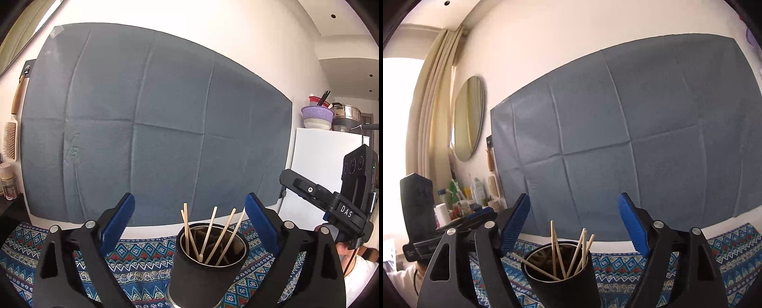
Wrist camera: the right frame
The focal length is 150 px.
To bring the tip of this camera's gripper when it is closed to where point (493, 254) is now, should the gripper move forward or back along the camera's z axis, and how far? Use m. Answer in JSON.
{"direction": "back", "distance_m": 0.077}

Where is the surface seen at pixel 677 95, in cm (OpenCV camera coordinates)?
(27.7, -16.6, 28.6)

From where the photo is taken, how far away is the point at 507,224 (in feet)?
0.259

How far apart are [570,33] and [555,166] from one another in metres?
0.505

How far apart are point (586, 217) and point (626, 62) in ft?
1.601

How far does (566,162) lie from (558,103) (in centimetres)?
19.3

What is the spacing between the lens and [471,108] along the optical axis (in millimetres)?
701

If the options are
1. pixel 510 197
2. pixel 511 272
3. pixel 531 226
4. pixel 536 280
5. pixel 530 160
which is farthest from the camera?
pixel 510 197

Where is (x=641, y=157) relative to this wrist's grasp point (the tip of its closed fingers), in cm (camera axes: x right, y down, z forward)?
(17.7, -3.8, 22.0)

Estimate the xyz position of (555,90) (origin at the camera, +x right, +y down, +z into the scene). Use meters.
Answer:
(-0.055, -0.221, 0.447)

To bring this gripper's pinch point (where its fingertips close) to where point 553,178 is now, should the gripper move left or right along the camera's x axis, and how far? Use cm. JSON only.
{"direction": "left", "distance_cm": 6.2}

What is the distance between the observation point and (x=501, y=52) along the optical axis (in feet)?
1.915

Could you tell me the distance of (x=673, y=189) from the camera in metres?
0.314

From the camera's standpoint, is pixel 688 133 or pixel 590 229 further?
pixel 590 229

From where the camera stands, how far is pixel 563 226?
0.483m

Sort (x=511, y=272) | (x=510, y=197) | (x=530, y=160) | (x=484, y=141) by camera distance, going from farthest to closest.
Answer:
(x=484, y=141)
(x=510, y=197)
(x=530, y=160)
(x=511, y=272)

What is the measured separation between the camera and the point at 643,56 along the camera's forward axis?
1.012 feet

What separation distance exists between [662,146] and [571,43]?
1.485 feet

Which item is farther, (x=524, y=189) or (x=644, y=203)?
(x=524, y=189)

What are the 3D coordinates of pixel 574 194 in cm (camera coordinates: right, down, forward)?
(0.8, 11.4, 44.7)

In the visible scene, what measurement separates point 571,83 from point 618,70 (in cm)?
15.1

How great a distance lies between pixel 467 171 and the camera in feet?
2.594

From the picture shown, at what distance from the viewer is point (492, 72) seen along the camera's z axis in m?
0.615

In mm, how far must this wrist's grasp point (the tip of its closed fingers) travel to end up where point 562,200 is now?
358

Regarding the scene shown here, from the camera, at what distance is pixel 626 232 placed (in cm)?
38.4

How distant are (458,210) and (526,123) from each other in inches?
28.70

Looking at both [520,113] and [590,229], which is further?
[520,113]
